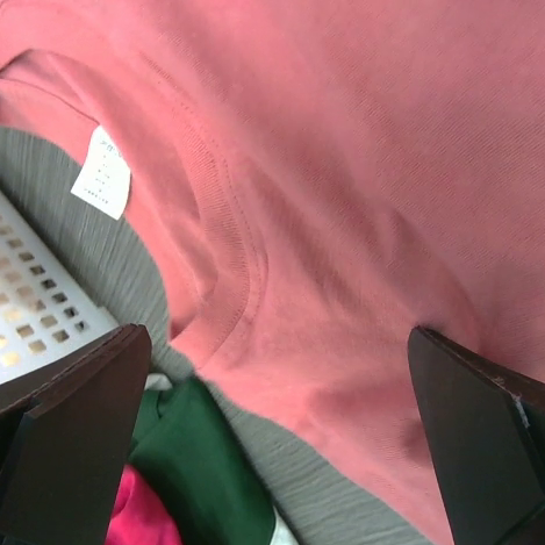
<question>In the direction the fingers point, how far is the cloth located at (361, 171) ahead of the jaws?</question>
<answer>31 millimeters</answer>
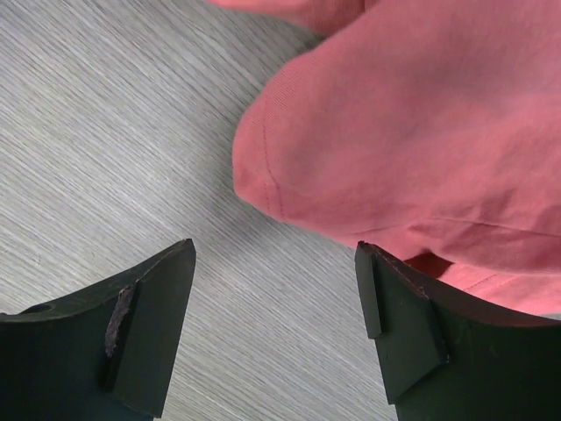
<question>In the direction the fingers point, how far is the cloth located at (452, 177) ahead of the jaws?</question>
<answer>20 millimeters</answer>
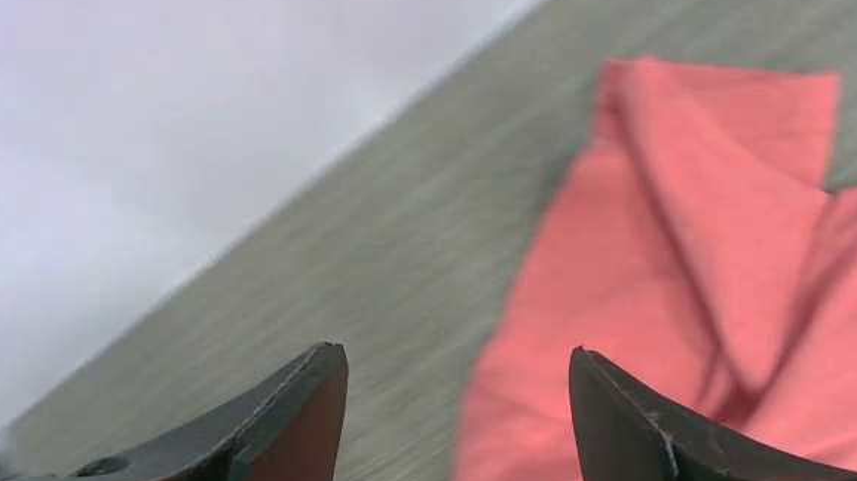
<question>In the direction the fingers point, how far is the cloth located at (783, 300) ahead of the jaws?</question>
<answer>50 millimeters</answer>
